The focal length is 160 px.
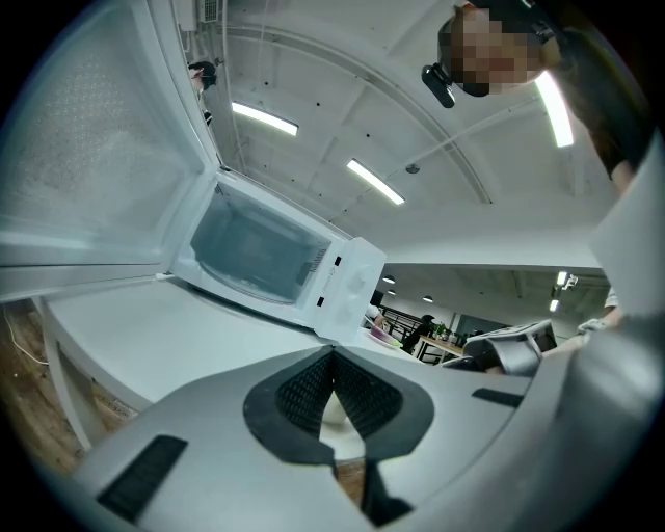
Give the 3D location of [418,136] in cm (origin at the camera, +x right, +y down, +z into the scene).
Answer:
(147.0, -223.3, 199.8)

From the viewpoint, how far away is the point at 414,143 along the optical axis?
217.0 cm

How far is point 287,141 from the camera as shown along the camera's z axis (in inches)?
125.88

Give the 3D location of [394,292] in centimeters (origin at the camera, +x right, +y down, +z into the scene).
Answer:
(211.4, 84.6, 504.9)

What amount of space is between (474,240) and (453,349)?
6.604ft

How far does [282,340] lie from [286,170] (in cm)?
541.6

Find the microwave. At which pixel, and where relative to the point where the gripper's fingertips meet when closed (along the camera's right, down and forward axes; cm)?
[269,255], offset (-22.9, -9.8, 42.4)

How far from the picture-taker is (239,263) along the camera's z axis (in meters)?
0.49

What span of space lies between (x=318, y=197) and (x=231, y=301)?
558.7cm

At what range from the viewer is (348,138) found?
2659 millimetres

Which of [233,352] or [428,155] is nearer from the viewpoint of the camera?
[233,352]

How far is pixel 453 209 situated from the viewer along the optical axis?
2845 millimetres

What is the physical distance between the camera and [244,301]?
28.4cm

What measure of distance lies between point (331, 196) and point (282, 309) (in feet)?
17.09

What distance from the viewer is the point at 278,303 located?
0.32m

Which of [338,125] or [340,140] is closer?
[338,125]

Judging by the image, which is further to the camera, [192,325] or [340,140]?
[340,140]

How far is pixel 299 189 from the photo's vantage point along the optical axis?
5218 millimetres
